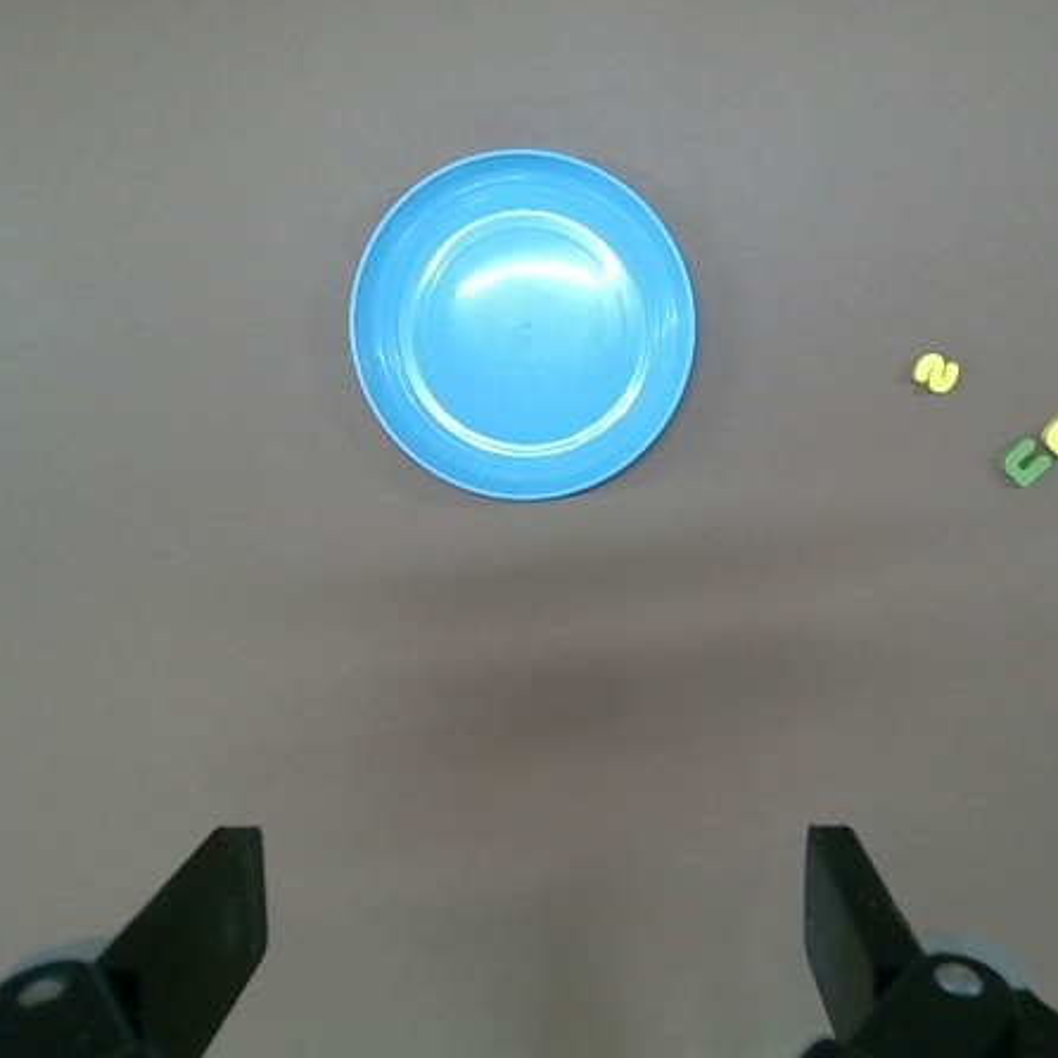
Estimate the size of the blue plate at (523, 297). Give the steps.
Actual size ≈ 19.9 cm
Edge pixels: (521, 150), (521, 499)
Size in pixels = 499 − 150 = 349 px
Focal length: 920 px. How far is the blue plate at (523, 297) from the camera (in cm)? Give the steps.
Depth = focal length × actual size / size in pixels = 920 × 19.9 / 349 = 52.5 cm
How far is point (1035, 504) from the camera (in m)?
0.562
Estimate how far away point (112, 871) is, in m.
0.609
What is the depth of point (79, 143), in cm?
53.4
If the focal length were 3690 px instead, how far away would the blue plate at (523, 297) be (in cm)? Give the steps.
Depth = focal length × actual size / size in pixels = 3690 × 19.9 / 349 = 210.4 cm
